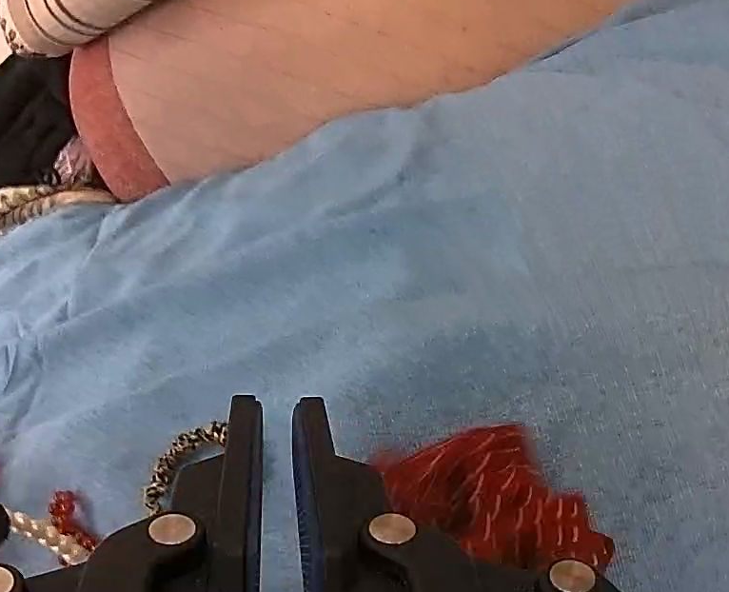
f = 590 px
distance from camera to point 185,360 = 34.2 cm
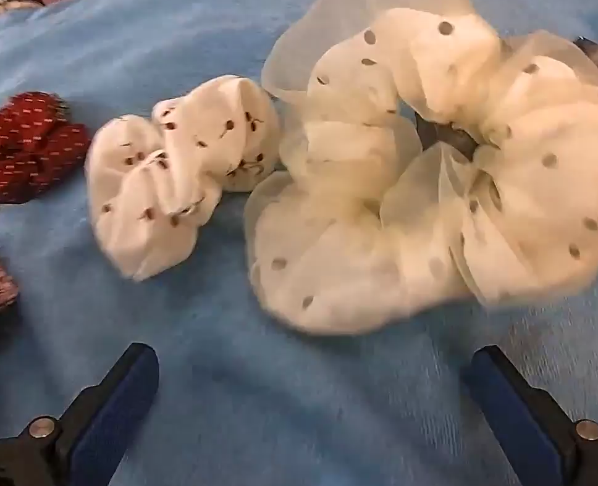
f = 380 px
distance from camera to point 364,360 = 10.9 cm
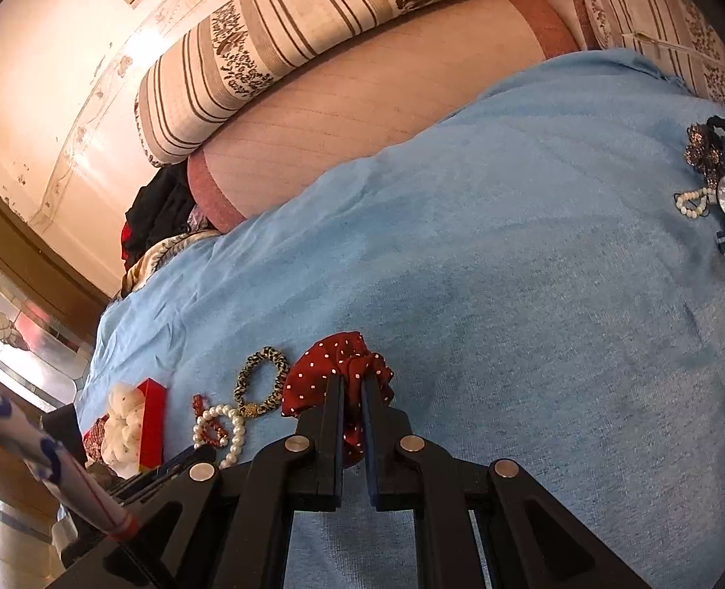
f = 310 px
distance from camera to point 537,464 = 11.6 cm
